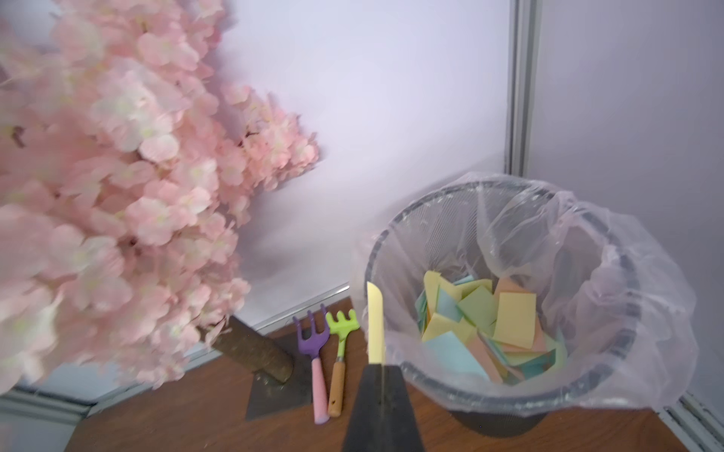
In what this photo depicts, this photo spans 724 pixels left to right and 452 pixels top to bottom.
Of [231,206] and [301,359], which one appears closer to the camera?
[231,206]

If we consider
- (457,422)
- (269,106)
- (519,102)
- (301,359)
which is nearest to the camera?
(269,106)

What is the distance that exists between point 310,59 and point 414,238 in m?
0.267

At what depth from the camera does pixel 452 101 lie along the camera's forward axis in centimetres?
42.7

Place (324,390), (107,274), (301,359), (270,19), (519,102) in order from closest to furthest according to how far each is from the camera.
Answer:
(107,274)
(270,19)
(519,102)
(324,390)
(301,359)

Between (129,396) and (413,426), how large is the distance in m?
0.898

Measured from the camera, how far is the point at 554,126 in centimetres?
41.0

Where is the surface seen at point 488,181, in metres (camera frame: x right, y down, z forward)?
(0.149, -0.053, 0.316)

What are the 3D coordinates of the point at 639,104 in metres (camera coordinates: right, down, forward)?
(0.317, -0.135, 0.296)

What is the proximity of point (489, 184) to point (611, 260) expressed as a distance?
0.143 metres

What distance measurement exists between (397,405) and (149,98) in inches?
10.58

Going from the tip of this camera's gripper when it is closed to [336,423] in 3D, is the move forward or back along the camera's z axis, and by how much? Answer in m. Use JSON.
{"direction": "back", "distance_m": 0.028}

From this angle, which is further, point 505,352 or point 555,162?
point 555,162

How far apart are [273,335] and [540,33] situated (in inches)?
28.76

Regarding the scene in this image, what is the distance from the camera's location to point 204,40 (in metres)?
0.280

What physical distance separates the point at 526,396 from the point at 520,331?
19.3 cm

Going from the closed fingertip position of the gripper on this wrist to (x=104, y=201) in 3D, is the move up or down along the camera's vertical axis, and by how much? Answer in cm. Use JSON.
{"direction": "up", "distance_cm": 7.1}

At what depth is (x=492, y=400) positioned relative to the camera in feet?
0.576

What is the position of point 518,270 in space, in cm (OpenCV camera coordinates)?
(20.3, 5.5, 34.5)

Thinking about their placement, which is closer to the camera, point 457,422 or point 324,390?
point 457,422

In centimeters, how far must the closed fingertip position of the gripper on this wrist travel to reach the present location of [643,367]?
18.8

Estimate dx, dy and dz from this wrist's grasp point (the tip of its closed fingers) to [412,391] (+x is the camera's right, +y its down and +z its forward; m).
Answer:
(0.075, 0.212, 0.340)

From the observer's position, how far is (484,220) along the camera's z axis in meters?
0.337

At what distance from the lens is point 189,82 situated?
0.818 feet

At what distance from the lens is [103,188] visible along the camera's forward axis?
0.212 meters

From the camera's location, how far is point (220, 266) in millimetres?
320

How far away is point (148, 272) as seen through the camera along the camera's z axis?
23.9cm
